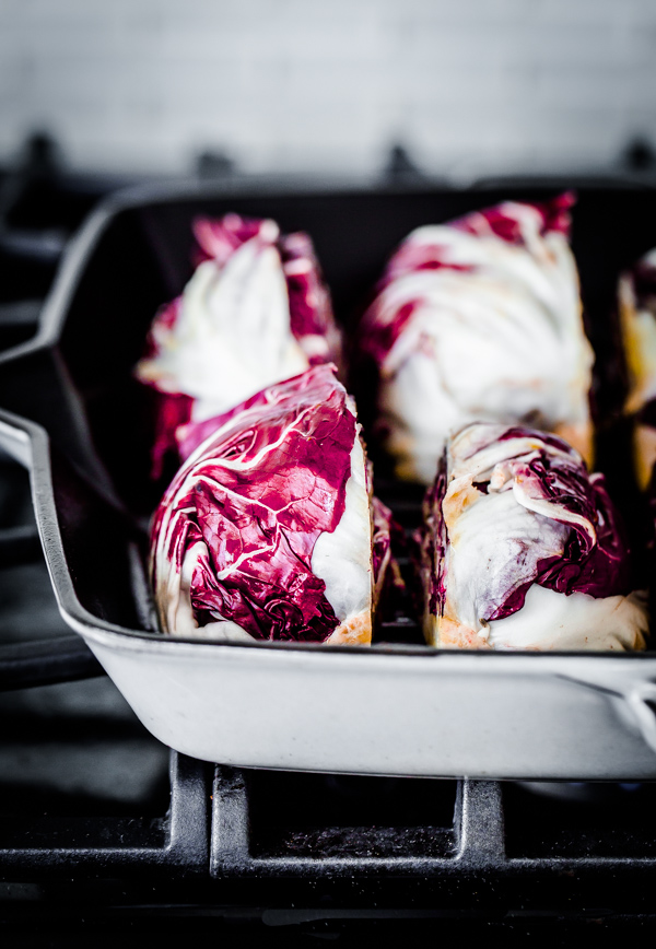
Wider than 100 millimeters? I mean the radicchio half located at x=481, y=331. No
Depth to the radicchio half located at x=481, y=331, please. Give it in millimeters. 353
